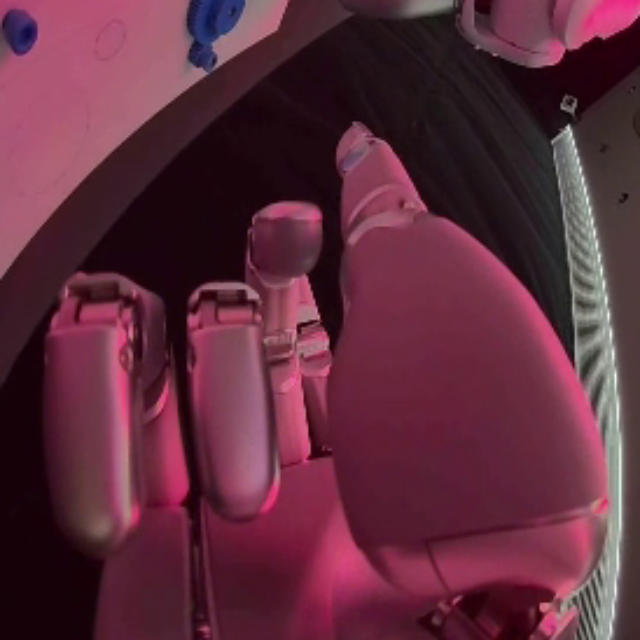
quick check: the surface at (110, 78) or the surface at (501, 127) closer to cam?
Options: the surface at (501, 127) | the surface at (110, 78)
the surface at (110, 78)
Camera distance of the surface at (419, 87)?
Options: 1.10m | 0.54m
1.10m
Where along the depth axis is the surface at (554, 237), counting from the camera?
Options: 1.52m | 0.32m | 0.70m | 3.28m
1.52m
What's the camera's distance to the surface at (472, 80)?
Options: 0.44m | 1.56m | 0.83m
1.56m
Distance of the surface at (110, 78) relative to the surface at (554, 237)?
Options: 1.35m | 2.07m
2.07m
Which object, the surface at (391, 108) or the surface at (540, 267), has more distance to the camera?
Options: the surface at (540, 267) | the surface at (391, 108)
the surface at (540, 267)
